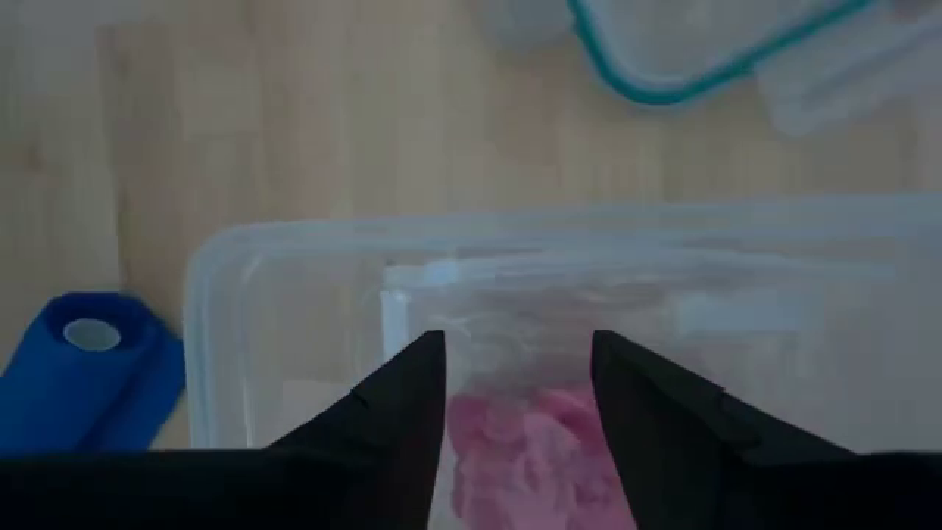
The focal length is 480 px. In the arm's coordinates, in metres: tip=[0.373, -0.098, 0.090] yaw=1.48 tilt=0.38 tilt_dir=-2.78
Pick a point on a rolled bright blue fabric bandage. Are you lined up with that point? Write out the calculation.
Rolled bright blue fabric bandage: pixel (81, 367)
Spot straight below the gripper: (538, 308)
Gap right in the picture ≈ -0.197 m
Gap up in the picture ≈ -0.027 m
Picture right, in the arm's axes = (cos(yaw), sin(yaw)) = (cos(1.48), sin(1.48)) = (0.091, 0.996)
Picture up, in the arm's axes = (-sin(yaw), cos(yaw)) = (-0.996, 0.091)
Move = gap right × picture right + gap up × picture up = -0.197 × (0.091, 0.996) + (-0.027) × (-0.996, 0.091) = (0.009, -0.199) m
Goal = tip + move = (0.373, -0.098) + (0.009, -0.199) = (0.382, -0.297) m
Distance to move = √(0.009² + (-0.199)²) = 0.199 m
Lined up (within 0.02 m)? 0.199 ≥ 0.02, so no
